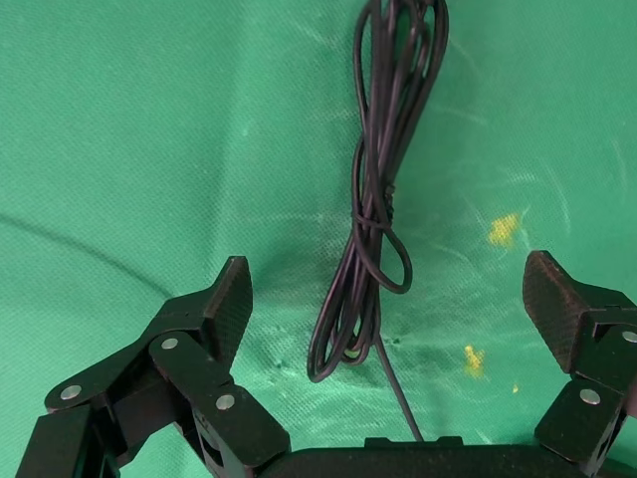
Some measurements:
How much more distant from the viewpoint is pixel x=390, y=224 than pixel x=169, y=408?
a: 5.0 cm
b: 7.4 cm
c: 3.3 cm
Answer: a
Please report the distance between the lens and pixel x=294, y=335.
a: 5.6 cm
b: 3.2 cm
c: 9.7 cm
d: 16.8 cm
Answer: d
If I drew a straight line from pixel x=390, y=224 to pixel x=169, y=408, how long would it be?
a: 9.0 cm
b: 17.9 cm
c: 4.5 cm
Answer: a
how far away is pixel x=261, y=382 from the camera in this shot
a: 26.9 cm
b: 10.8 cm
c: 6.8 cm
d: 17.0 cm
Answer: d
